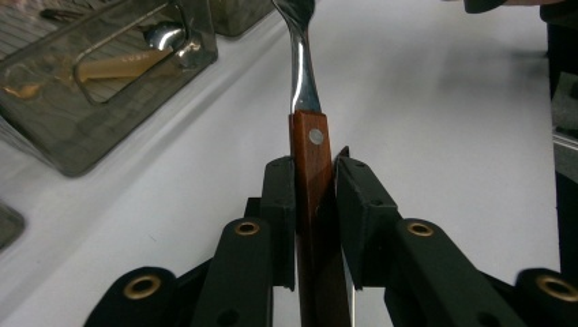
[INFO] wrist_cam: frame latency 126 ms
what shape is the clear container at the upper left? It's a rectangular open bin with rounded corners.
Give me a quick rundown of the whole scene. Black gripper jaws are on either side of a utensil with a brown wooden handle and a shiny metal upper part, over a white tabletop. A see-through bin with some utensils in it is at the upper left. Part of another dark object shows at the top right edge.
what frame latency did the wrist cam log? 126 ms
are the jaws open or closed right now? Mostly closed, with a narrow gap
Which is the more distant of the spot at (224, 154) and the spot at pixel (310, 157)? the spot at (224, 154)
